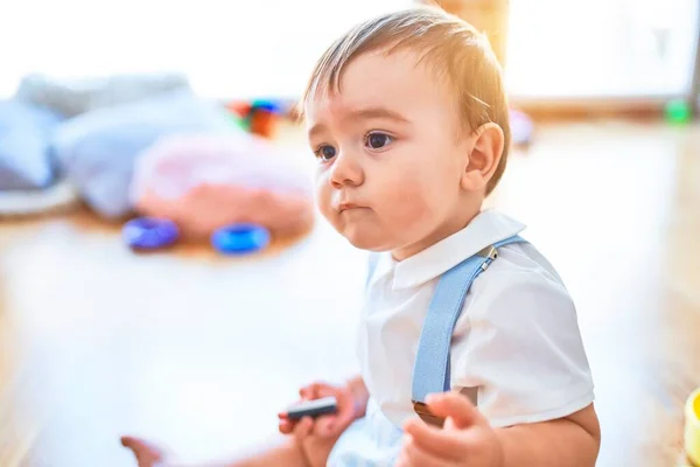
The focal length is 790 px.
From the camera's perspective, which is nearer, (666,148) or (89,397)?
(89,397)

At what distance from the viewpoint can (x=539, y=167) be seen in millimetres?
2143

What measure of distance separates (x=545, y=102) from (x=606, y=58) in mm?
264

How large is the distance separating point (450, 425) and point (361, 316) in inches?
9.2

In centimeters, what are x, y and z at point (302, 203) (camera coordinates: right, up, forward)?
(-10, 7, 173)

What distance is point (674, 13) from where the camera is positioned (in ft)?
8.70

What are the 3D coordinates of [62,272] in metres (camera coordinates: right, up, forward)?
(-0.57, -0.08, 1.56)

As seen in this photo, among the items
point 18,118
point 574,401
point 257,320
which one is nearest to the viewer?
point 574,401

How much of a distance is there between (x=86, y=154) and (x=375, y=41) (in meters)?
1.35

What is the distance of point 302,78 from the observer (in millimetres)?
2676

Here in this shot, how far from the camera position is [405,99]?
2.27ft

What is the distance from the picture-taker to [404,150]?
697 mm

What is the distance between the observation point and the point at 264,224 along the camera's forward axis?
1702 mm

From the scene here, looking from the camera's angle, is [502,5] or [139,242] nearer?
[139,242]

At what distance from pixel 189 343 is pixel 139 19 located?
160 cm

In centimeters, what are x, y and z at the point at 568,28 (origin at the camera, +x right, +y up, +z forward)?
(74, 69, 267)

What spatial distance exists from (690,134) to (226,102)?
1464 millimetres

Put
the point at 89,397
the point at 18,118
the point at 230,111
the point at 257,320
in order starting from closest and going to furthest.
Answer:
the point at 89,397, the point at 257,320, the point at 18,118, the point at 230,111

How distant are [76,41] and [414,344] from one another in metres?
2.14

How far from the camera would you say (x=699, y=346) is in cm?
118

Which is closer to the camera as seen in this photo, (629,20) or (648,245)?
(648,245)

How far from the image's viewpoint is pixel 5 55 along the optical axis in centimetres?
251

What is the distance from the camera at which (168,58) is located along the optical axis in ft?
8.53
